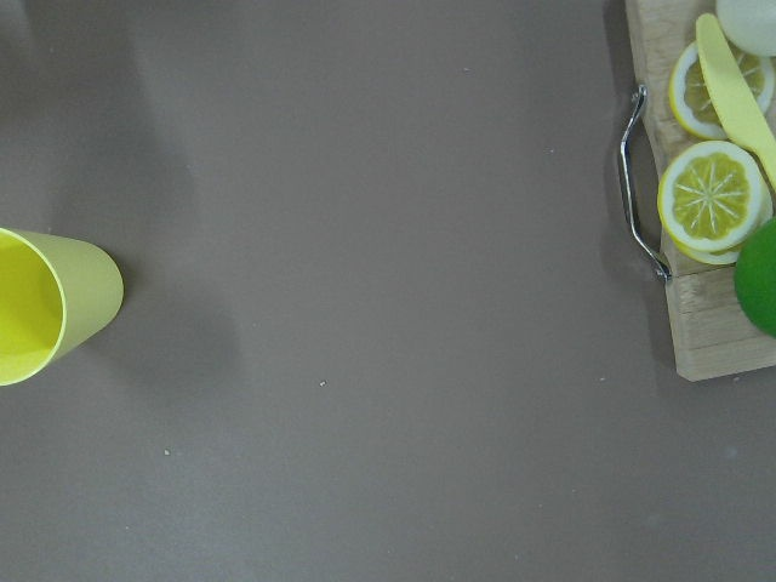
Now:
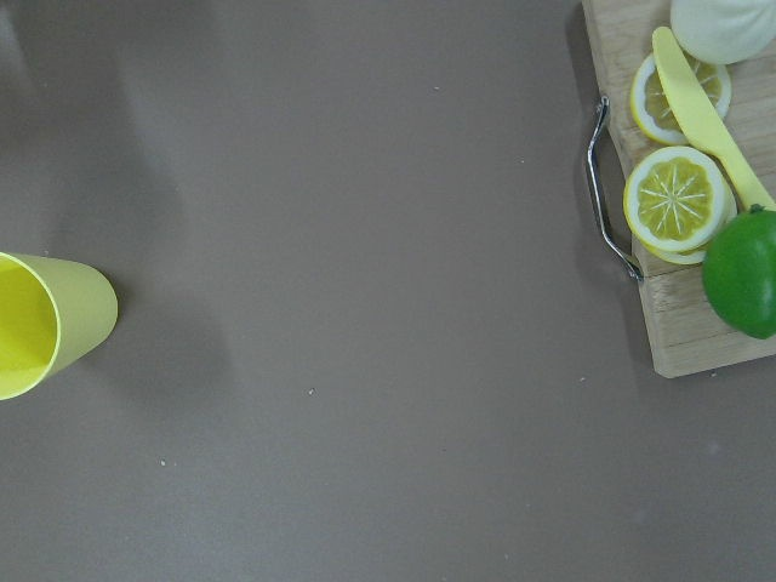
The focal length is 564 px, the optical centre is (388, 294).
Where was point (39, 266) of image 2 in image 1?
[42, 243]
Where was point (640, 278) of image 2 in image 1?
[669, 277]
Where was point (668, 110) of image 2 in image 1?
[708, 103]
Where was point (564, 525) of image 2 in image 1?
[577, 526]
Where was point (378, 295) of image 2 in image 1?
[396, 285]
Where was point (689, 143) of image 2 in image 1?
[728, 138]
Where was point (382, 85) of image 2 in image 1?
[408, 65]
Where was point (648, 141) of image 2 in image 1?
[685, 134]
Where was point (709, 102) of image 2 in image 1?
[752, 95]
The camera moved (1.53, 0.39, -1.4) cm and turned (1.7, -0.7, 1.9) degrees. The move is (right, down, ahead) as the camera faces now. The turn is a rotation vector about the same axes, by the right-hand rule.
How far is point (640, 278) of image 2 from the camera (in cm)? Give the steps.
Same point in image 1: (669, 277)
Lens distortion: small
With the camera's turn undone = (669, 277) rotated by (-1.7, 0.7, -1.9) degrees = (677, 284)
Shift in x = 677 - 640 = 37 px
Pixels from centre = 677 - 388 = 289 px
Depth = (focal length * move right - pixels from centre * move ahead) / shift = (564 * 1.53 - 289 * (-1.4)) / 37 = (862.92 - (-404.6)) / 37 = 1267.52 / 37 = 34.3 cm
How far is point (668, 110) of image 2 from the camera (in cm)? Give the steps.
Same point in image 1: (708, 103)
Lens distortion: small
With the camera's turn undone = (708, 103) rotated by (-1.7, 0.7, -1.9) degrees = (708, 110)
Shift in x = 708 - 668 = 40 px
Pixels from centre = 708 - 388 = 320 px
Depth = (focal length * move right - pixels from centre * move ahead) / shift = (564 * 1.53 - 320 * (-1.4)) / 40 = (862.92 - (-448)) / 40 = 1310.92 / 40 = 32.8 cm
